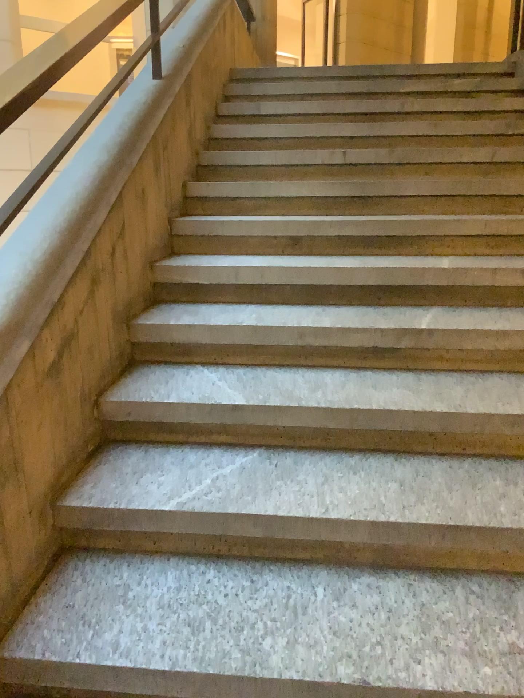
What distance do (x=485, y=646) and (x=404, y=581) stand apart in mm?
233

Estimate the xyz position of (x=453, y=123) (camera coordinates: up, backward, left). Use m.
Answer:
(1.24, -3.29, -1.09)

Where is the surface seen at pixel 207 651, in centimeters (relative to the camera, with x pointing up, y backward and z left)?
(-62, -117, 11)

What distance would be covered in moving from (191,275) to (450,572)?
1.36 m

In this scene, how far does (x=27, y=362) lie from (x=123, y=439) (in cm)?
52

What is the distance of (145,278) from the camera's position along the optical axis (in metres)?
2.20

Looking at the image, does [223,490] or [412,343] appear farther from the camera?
[412,343]

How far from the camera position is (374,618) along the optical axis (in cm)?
125

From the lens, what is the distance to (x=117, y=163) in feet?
6.74

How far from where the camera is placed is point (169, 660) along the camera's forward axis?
116 centimetres

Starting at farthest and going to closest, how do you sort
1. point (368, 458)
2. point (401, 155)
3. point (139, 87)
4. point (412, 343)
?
point (401, 155) → point (139, 87) → point (412, 343) → point (368, 458)

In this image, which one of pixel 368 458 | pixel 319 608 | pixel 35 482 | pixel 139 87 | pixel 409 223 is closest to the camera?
pixel 319 608

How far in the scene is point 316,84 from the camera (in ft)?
12.6

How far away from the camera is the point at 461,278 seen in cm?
214

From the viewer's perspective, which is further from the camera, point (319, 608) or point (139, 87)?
point (139, 87)

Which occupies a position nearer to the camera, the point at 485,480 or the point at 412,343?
the point at 485,480

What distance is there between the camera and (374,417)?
1.64 m

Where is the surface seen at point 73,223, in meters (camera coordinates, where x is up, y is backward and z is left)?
(0.35, -1.74, 0.56)

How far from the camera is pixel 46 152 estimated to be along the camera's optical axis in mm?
1715

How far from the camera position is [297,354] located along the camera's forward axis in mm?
1981

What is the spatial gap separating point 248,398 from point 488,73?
11.4 ft

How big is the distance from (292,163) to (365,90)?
45.1 inches

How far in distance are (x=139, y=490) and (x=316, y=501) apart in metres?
0.45
